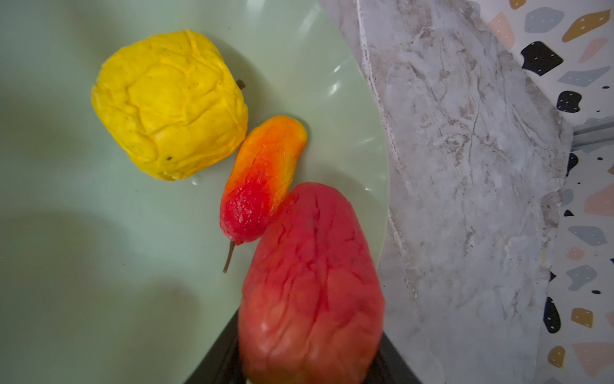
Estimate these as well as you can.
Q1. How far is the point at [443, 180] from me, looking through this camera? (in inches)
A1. 9.3 inches.

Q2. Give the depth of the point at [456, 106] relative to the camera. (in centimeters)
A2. The point at [456, 106] sits about 25.4 centimeters away.

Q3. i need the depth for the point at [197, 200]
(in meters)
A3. About 0.143 meters from the camera.

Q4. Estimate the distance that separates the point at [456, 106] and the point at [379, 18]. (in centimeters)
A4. Approximately 13.0 centimeters.

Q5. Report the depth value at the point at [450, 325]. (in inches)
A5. Somewhere near 8.7 inches.

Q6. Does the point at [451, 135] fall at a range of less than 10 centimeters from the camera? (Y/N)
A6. N

